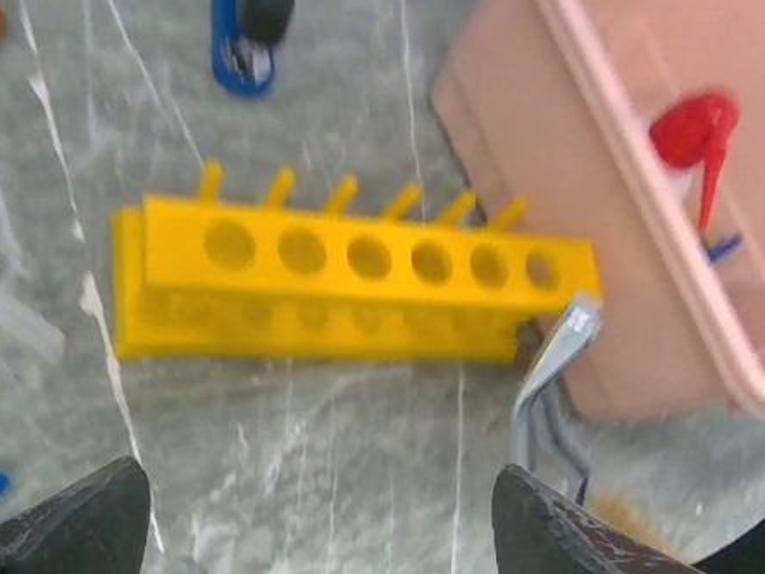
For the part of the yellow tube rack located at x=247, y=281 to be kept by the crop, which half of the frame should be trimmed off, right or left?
Right.

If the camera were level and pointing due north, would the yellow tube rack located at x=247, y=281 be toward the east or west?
West.

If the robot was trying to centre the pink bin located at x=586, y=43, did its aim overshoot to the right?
No.

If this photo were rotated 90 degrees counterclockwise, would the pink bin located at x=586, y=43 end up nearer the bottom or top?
Top.

